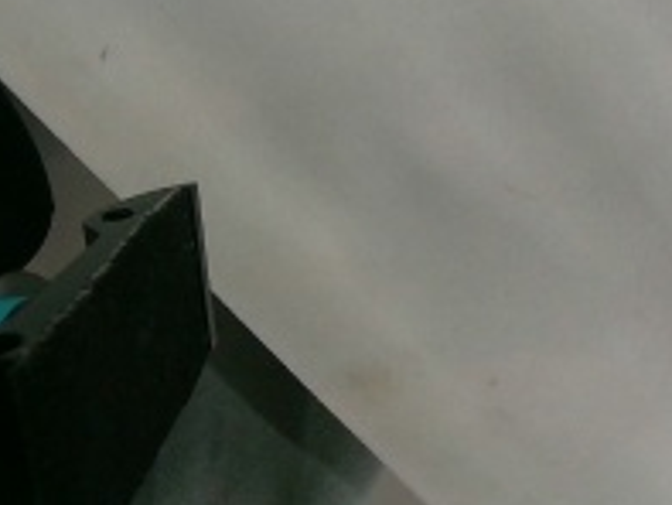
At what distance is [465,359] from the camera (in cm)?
15.1

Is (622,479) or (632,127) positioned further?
(622,479)

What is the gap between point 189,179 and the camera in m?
0.145

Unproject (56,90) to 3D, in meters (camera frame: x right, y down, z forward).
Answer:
(-0.051, -0.030, 0.142)

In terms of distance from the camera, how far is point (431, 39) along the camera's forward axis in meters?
0.128

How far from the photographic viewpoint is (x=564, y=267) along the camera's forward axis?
0.140m

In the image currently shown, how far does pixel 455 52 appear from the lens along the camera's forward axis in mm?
128

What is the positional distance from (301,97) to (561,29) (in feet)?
0.158

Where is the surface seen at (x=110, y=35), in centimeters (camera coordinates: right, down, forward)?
(-4.0, -3.9, 13.7)

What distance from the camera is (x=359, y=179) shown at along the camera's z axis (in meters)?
0.140

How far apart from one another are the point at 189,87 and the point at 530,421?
95mm

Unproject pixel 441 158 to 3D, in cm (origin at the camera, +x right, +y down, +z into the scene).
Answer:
(2.0, -1.7, 13.6)

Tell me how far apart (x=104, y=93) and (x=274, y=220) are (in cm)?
3.9

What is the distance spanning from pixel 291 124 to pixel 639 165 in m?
0.065

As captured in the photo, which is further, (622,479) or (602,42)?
(622,479)

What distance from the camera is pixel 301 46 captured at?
13.2 cm

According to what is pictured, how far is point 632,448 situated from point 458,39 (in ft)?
0.305

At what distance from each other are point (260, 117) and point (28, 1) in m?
0.045

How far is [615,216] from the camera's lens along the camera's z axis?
0.135 meters

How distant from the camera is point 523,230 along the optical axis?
0.139 metres
